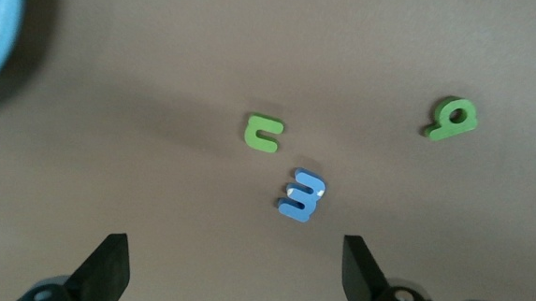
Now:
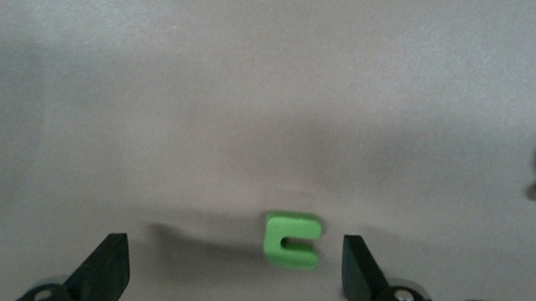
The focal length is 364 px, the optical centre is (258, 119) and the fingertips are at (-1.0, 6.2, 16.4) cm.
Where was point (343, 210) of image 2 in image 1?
[300, 121]
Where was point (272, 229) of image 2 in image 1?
[251, 123]
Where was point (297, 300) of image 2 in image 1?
[260, 171]
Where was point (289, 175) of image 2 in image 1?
[269, 91]
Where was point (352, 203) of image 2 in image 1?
[306, 117]
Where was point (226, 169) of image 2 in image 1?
[228, 79]
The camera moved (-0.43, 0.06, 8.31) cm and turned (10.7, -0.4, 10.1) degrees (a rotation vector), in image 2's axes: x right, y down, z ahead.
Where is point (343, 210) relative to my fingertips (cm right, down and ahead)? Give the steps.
In image 1: (300, 121)
Lens distortion: small
Corrected for the turn = (300, 121) rotated by (-10.7, 0.4, -10.1) degrees = (309, 182)
Disparity in x = 309 - 343 = -34 px
Pixels from centre = 309 - 258 = 51 px
Depth = (focal length * move right - pixels from centre * move ahead) / disparity = (364 * (-0.43) - 51 * 8.31) / (-34) = (-156.52 - 423.81) / (-34) = -580.33 / (-34) = 17.1 cm
Right of the camera = (x - centre x) * depth / focal length = (343 - 258) * 17.1 / 364 = 4.0 cm
Down from the camera = (y - centre y) * depth / focal length = (210 - 119) * 17.1 / 364 = 4.3 cm
Offset = (right, down, depth) - fingertips = (4.0, 4.3, 17.1) - (-1.0, 6.2, 16.4) = (5.0, -1.9, 0.7) cm
Would the fingertips close on that exact spot? no
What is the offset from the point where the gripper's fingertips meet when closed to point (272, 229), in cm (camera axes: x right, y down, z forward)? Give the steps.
In image 1: (251, 123)
Lens distortion: small
Corrected for the turn = (251, 123) rotated by (-10.7, 0.4, -10.1) degrees = (260, 193)
Disparity in y = 193 - 229 = -36 px
Pixels from centre = 193 - 119 = 74 px
Depth = (focal length * move down - pixels from centre * move ahead) / disparity = (364 * 0.06 - 74 * 8.31) / (-36) = (21.84 - 614.94) / (-36) = -593.1 / (-36) = 16.5 cm
Right of the camera = (x - centre x) * depth / focal length = (272 - 258) * 16.5 / 364 = 0.6 cm
Down from the camera = (y - centre y) * depth / focal length = (229 - 119) * 16.5 / 364 = 5.0 cm
Offset = (right, down, depth) - fingertips = (0.6, 5.0, 16.5) - (-1.0, 6.2, 16.4) = (1.6, -1.2, 0.1) cm
Would the fingertips close on that exact spot? maybe
